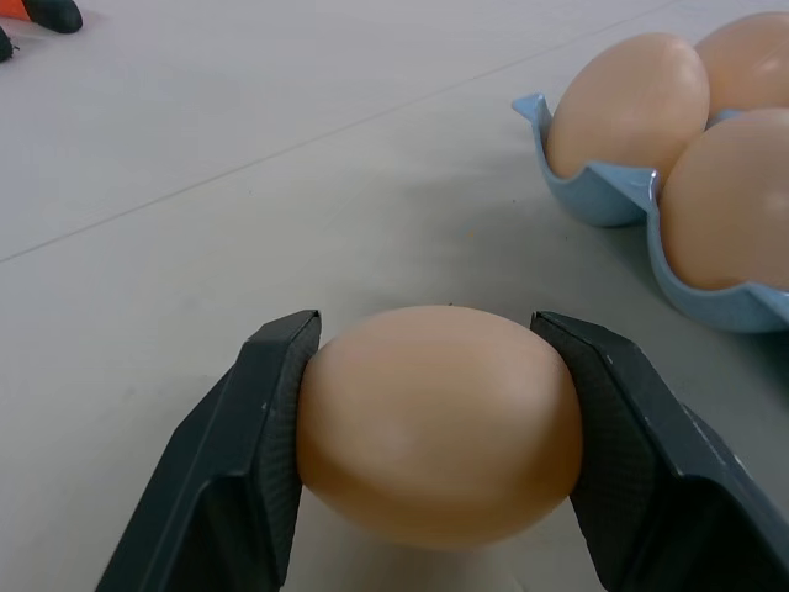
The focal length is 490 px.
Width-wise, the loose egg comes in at 0.04 meters.
